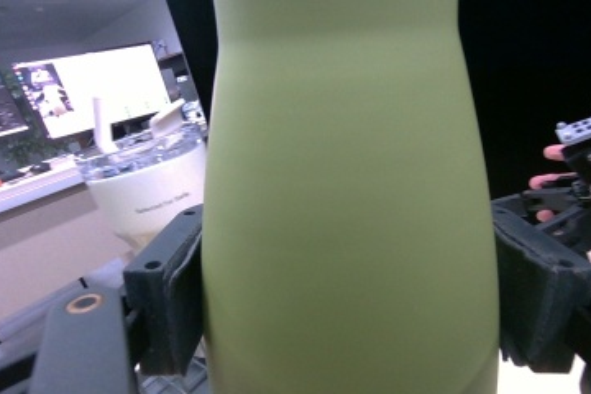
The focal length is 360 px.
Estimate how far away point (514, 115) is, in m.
0.708
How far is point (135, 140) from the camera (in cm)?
26.6
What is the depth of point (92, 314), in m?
0.062
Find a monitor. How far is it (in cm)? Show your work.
Position in the image: (114, 74)
Endpoints: (30, 102), (160, 73)
Size in the image = sqrt((160 - 30)**2 + (102 - 73)**2) = 133 px
True size ~ 63.7 cm
Depth = focal length * true size / size in the image = 360 * 63.7 / 133 = 172.4 cm
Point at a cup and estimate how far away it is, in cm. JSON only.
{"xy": [145, 178], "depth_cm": 26.0}
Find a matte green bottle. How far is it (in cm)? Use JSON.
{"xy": [350, 266], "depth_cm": 5.9}
